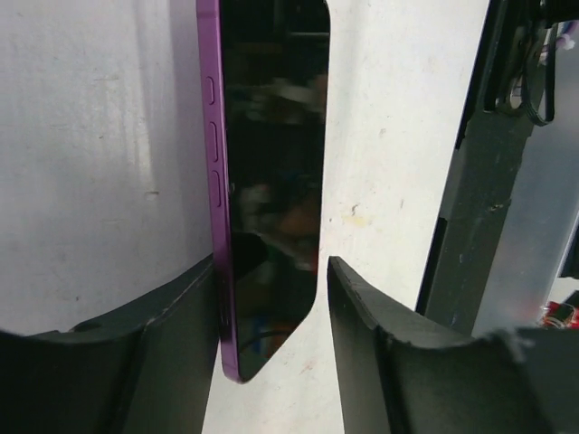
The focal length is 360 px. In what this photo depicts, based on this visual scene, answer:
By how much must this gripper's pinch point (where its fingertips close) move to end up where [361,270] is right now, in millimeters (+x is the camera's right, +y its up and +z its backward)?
(52, -15, -78)

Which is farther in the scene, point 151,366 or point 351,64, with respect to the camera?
point 351,64

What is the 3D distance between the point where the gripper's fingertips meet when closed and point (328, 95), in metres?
0.081

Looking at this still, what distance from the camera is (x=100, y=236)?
117 millimetres

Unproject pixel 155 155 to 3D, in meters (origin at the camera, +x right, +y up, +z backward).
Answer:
(-0.045, 0.022, -0.121)

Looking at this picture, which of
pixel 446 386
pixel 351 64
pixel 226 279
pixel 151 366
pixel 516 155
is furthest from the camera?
pixel 516 155

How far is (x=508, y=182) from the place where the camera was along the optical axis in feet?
1.169

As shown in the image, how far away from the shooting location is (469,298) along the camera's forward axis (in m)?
0.382

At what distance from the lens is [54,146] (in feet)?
0.333

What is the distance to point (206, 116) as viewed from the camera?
0.353ft

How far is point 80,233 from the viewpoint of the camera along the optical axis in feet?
0.370

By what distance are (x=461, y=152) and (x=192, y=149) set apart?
0.222 metres

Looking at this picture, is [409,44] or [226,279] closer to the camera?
[226,279]

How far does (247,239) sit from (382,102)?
116 mm

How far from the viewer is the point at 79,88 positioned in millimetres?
101

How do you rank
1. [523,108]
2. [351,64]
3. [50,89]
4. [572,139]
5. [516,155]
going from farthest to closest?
[572,139] → [516,155] → [523,108] → [351,64] → [50,89]

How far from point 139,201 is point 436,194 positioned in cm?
21.6

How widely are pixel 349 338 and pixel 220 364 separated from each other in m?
0.093

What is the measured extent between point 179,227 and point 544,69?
13.66 inches

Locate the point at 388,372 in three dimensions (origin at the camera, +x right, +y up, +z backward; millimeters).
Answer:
(18, -27, -63)

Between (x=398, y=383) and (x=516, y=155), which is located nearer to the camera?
(x=398, y=383)

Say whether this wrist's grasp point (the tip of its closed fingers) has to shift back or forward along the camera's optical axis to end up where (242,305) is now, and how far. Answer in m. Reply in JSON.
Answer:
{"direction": "back", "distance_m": 0.019}

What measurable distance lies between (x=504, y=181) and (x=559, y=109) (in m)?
0.140

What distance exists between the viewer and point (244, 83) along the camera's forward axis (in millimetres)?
109

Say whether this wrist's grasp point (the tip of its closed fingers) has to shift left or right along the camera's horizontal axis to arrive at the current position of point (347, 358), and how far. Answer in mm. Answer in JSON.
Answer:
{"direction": "right", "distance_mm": 23}

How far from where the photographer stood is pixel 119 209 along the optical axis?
118 millimetres

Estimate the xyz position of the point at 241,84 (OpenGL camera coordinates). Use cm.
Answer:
(-1.4, 4.1, -10.8)
